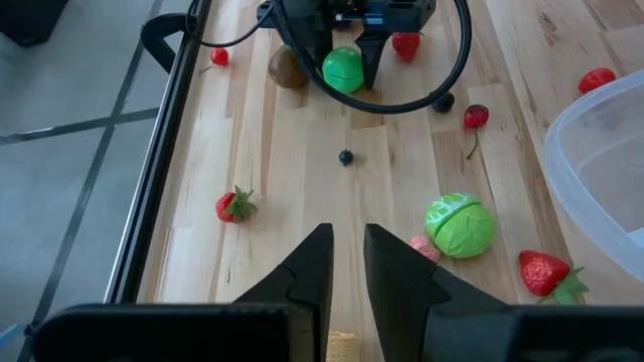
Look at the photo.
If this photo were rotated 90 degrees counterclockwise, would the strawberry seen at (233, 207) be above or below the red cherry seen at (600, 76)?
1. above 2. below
2
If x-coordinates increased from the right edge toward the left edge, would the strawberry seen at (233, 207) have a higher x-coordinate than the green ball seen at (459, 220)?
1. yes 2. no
1
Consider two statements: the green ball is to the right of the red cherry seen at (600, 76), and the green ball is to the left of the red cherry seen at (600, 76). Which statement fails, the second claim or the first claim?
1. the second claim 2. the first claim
2
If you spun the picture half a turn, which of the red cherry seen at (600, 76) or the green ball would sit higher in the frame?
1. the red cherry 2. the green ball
2
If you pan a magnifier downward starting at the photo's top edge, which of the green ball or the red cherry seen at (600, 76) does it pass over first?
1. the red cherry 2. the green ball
1
